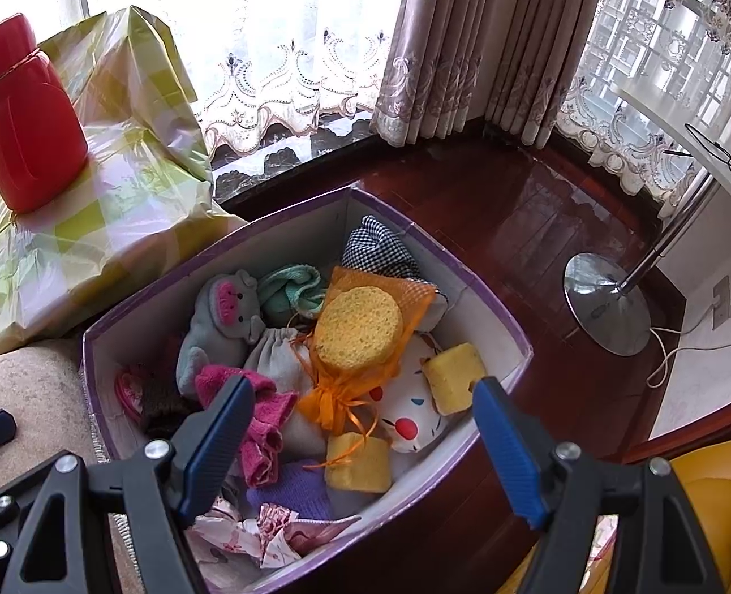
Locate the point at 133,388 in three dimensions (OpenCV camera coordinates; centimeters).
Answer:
(-21.0, 8.5, 25.6)

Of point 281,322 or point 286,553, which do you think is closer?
point 286,553

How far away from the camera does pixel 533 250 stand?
117.3 centimetres

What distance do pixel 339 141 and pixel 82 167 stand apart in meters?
1.061

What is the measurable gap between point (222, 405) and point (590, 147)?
6.235ft

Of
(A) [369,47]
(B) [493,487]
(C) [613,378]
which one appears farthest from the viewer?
(A) [369,47]

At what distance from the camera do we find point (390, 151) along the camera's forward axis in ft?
4.524

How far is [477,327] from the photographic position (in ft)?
1.006

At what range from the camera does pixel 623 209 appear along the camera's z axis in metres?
1.384

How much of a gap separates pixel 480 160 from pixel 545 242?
51.9 centimetres

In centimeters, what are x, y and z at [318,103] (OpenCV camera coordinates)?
(-15.4, -63.9, 101.4)

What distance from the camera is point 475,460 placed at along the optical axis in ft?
2.448

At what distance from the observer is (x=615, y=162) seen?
1.274 m

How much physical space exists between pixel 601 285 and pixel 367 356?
112.6cm

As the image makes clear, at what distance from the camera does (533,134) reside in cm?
138.6

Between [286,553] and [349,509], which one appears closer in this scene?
[286,553]

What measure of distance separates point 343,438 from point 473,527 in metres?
0.634

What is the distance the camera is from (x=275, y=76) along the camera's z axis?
90.3cm

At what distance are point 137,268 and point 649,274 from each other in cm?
166.0

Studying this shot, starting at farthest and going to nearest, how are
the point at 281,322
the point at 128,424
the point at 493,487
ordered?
the point at 493,487, the point at 281,322, the point at 128,424

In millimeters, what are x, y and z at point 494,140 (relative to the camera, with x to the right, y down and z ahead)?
(668, -809, 1581)

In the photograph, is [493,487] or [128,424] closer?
[128,424]

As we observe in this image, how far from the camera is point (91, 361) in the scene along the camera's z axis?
0.714ft
